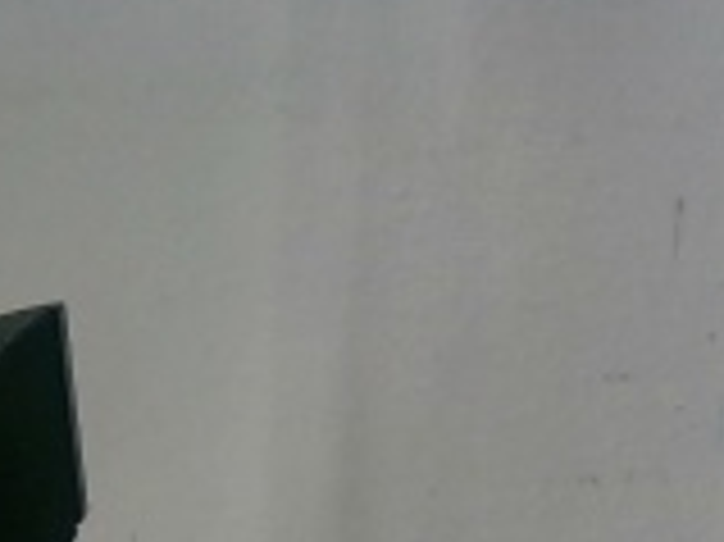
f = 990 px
Prompt: Estimate, in the real 3D scene, the distance from the spot at pixel <184, 15> to the spot at pixel <475, 389>. (in inches) Reply in plain English.
Response: Somewhere around 4.5 inches.

Prompt: Camera distance of the spot at pixel <289, 539> (inches)? Reply in plain English.
Response: The spot at pixel <289, 539> sits about 9.9 inches away.

Prompt: How much distance separates the camera from the spot at pixel <607, 485> (inches)? Reply in plain English.
Response: It's roughly 10.1 inches from the lens.

Prompt: From where this photo was taken, how far away is the spot at pixel <703, 29> (inches)? Reply in plain English.
Response: Close to 9.4 inches.

Prompt: Distance from the spot at pixel <703, 29> to the spot at pixel <366, 325> (inches)? Reply in plain English.
Response: Around 4.2 inches.

Prompt: please estimate depth for the spot at pixel <475, 389>
(in inches) Reply in plain English.
Response: Depth: 9.8 inches.

